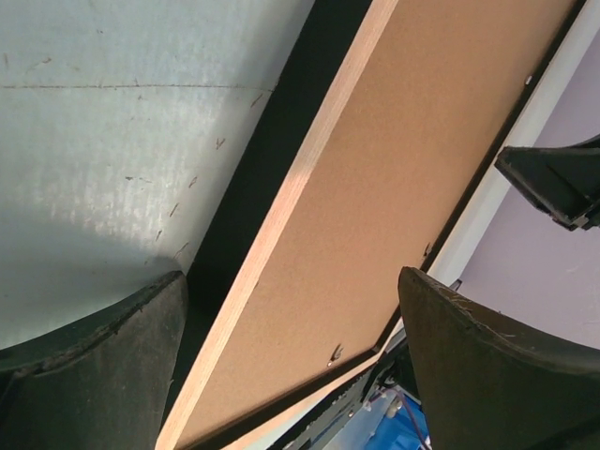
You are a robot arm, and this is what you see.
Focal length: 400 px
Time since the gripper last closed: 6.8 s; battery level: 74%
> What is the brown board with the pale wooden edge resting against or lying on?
A pale, scuffed surface
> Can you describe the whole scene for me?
A large flat brown panel with a pale wooden edge and black borders lies at a slant across the view, beside a pale, scuffed surface with small brown marks. Dark gripper fingers show at the bottom, and another dark pointed object comes in from the right. There is a lilac-coloured area on the right and some blue clutter near the bottom.
> So how far away from us is the backing board located at <403, 159> in this picture (metres)?
0.245 m
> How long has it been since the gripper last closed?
6.8 s
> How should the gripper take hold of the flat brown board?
Grip it gently by its raised wooden edge and avoid pressing on the thin flat panel.
